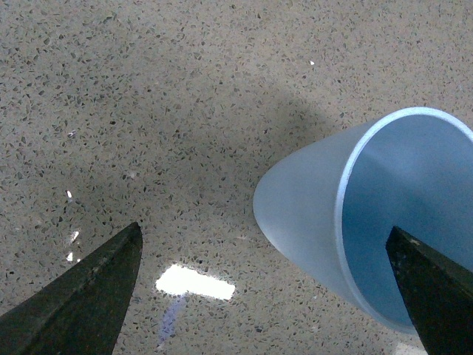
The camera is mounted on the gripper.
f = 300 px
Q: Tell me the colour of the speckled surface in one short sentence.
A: The speckled surface is grey.
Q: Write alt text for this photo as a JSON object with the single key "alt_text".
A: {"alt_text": "A pale blue cup lying on its side on a speckled grey surface, with dark gripper fingers at the bottom of the view."}
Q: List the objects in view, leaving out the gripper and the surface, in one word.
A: Cup
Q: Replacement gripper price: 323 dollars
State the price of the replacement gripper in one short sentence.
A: The replacement gripper costs 323 dollars.
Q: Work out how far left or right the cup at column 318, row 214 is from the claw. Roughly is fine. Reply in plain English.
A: 16 millimetres right to line up with the cup at column 318, row 214.
